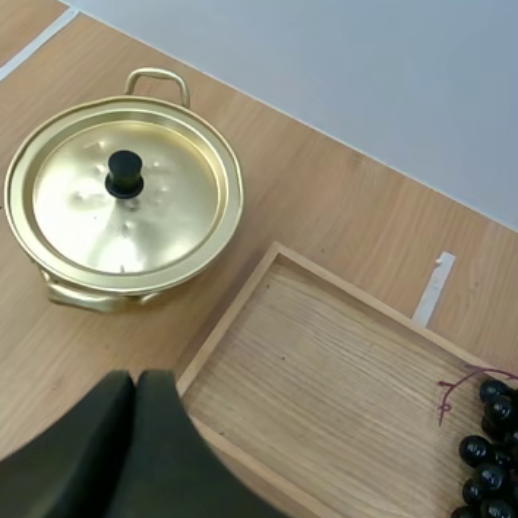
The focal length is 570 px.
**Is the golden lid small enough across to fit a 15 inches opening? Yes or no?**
Yes.

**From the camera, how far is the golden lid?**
That's 15.4 inches.

